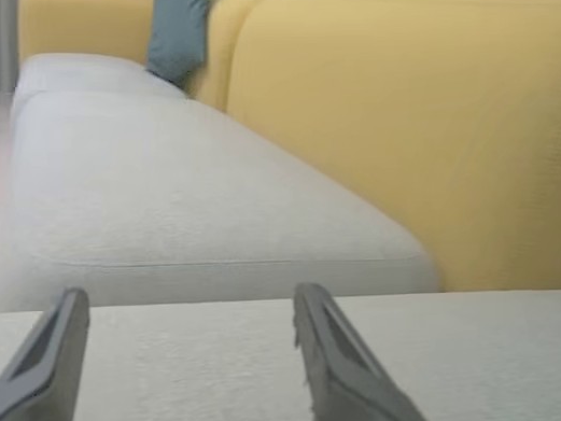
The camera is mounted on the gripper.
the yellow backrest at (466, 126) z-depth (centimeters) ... 77
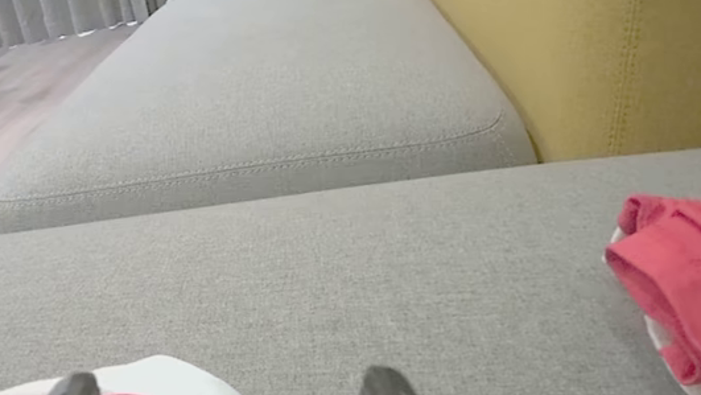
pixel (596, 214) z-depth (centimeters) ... 36
